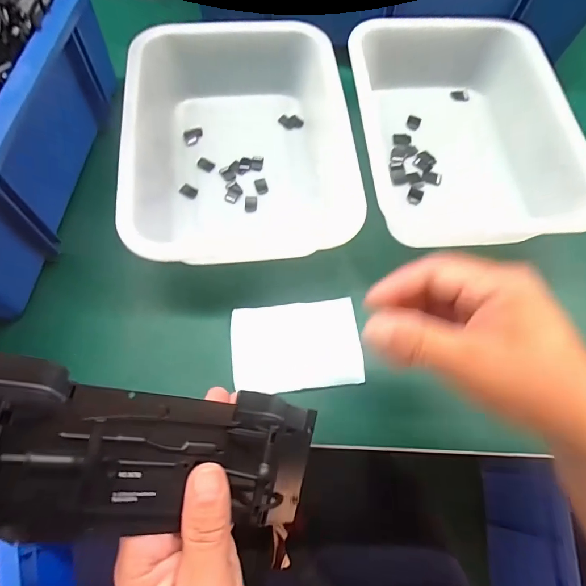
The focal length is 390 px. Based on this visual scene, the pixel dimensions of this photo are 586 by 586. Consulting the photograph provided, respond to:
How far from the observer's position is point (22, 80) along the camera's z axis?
0.886 feet

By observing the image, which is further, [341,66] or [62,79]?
[341,66]

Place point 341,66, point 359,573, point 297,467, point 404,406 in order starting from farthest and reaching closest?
point 359,573
point 341,66
point 404,406
point 297,467

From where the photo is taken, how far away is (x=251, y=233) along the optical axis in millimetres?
352

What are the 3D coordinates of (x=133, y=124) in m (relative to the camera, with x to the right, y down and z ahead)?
(-0.132, -0.139, 0.323)

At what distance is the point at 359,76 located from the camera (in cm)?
35.6

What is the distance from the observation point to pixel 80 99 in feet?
1.129

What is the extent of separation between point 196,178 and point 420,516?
1.414ft

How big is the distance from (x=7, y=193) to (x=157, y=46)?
20.1 cm

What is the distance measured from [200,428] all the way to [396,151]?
0.325 metres

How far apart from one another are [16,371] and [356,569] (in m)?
0.398

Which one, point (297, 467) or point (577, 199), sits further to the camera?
point (577, 199)

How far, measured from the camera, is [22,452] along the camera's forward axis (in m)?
0.161

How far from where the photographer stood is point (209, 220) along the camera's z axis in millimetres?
353

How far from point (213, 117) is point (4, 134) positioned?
0.197m

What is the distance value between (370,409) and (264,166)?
24.6cm

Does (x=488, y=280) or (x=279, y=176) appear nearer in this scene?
(x=488, y=280)

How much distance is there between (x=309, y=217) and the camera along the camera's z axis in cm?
36.3

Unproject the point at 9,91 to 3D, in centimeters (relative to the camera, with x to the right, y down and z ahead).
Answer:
(-19.0, -13.5, 26.3)

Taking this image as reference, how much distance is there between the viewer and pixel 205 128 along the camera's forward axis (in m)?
0.397

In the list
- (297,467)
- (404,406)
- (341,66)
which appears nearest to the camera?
(297,467)

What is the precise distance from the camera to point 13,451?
6.19 inches

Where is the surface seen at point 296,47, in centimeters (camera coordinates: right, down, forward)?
(0.4, -24.4, 39.0)
